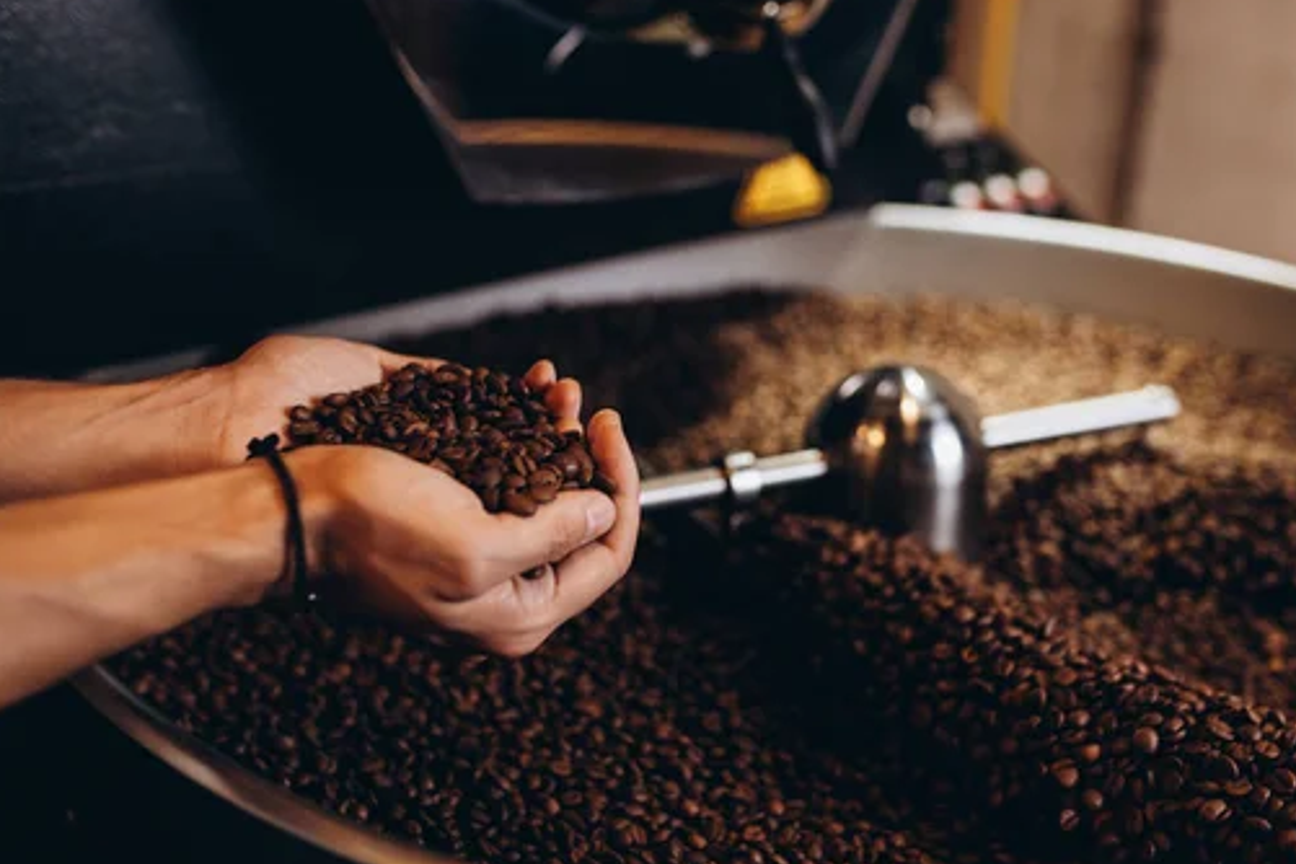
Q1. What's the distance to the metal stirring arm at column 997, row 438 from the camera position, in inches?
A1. The metal stirring arm at column 997, row 438 is at a depth of 43.0 in.

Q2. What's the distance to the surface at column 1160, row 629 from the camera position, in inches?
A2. The surface at column 1160, row 629 is at a depth of 40.4 in.

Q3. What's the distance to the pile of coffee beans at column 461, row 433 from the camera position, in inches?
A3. The pile of coffee beans at column 461, row 433 is at a depth of 33.0 in.

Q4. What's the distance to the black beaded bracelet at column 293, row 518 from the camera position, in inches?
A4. The black beaded bracelet at column 293, row 518 is at a depth of 29.2 in.

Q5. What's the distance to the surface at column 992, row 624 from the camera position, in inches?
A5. The surface at column 992, row 624 is at a depth of 35.8 in.

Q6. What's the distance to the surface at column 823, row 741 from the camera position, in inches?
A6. The surface at column 823, row 741 is at a depth of 36.2 in.

